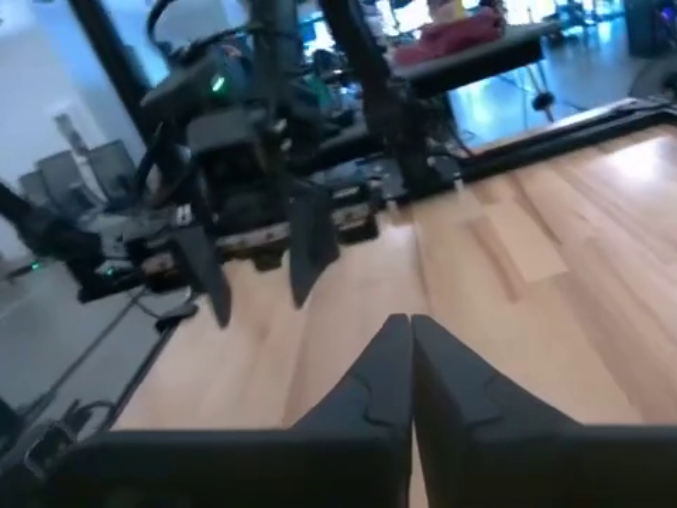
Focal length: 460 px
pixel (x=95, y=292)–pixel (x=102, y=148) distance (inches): 159
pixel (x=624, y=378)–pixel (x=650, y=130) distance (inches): 19
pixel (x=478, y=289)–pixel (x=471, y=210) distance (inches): 8
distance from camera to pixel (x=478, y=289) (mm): 438
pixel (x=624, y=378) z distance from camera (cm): 29
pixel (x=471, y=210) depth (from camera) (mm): 600
